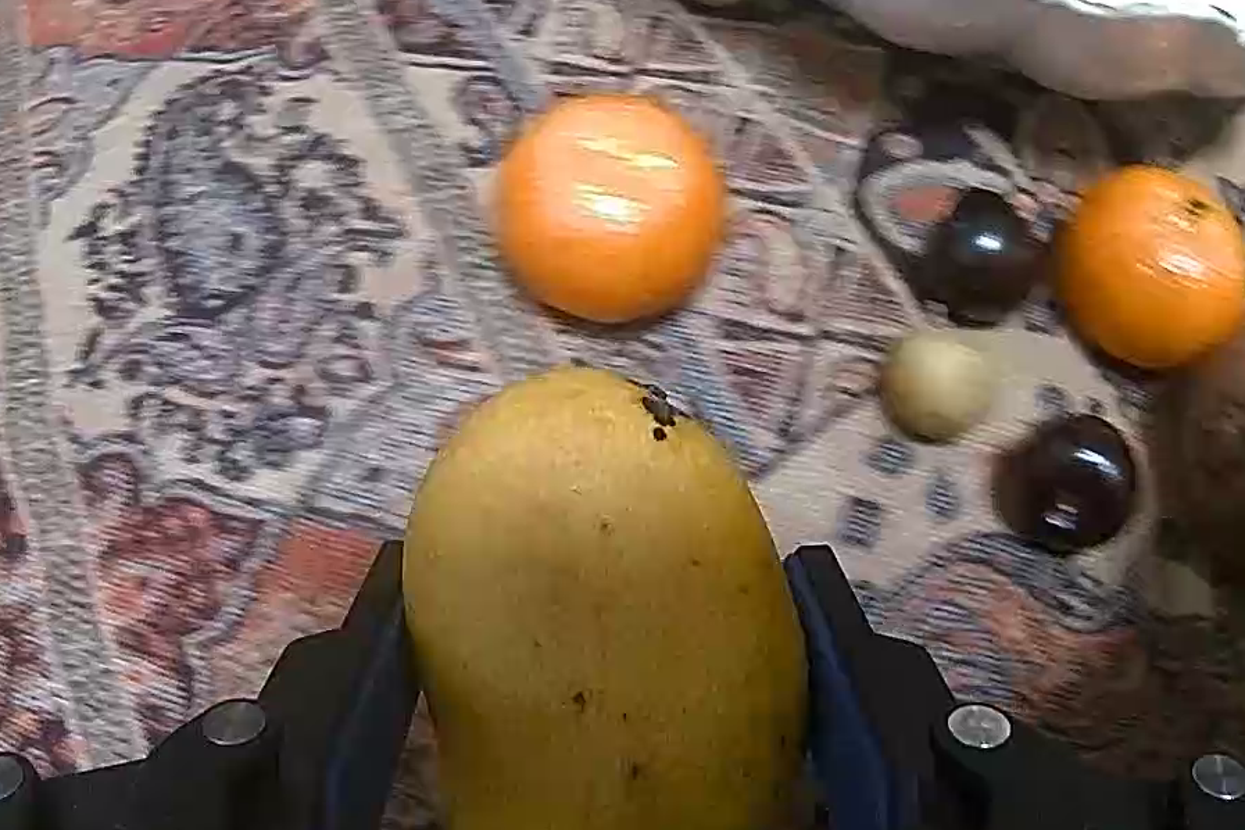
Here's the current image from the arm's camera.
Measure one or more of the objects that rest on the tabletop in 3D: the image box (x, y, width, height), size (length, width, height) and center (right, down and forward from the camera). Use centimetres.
- orange tangerine: [494, 94, 231, 229], [4.1, 3.6, 3.2], [-0.3, -3.5, 16.1] cm
- small beige round fruit: [880, 329, 117, 112], [2.1, 1.7, 1.7], [6.1, -0.3, 16.0] cm

